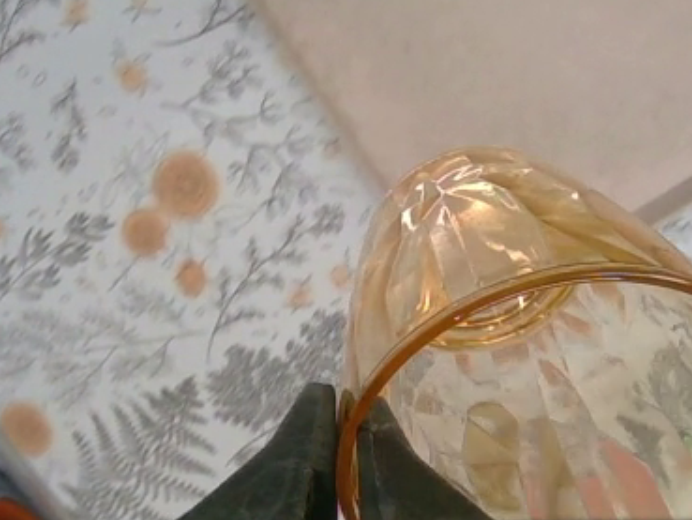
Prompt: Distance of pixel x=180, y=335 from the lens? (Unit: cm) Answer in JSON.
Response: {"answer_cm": 45.6}

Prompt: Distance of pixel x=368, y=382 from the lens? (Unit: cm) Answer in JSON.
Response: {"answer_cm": 12.8}

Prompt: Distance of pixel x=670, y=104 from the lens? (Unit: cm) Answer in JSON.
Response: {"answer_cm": 36.3}

